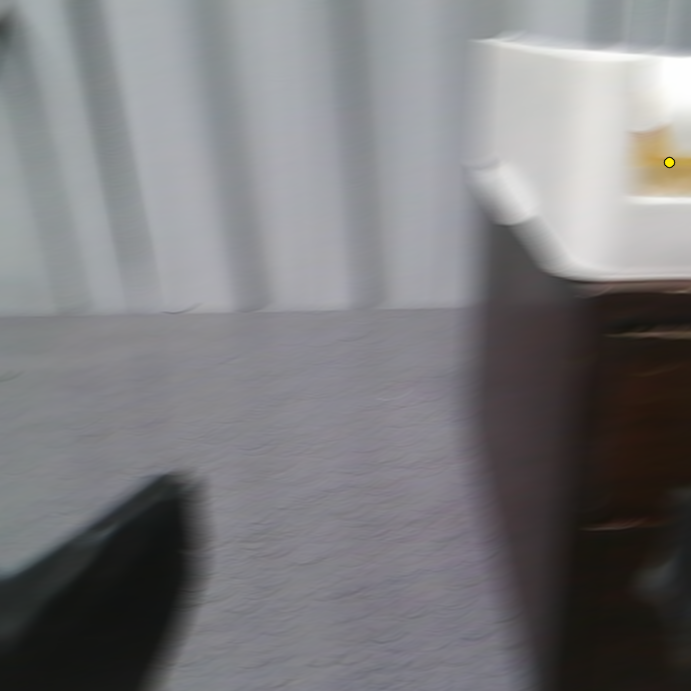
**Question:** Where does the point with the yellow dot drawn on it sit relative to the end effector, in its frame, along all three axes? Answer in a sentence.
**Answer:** Your fingertips get to the point with the yellow dot drawn on it if you move the hand 80 millimetres right, 37 millimetres up and 147 millimetres forward.

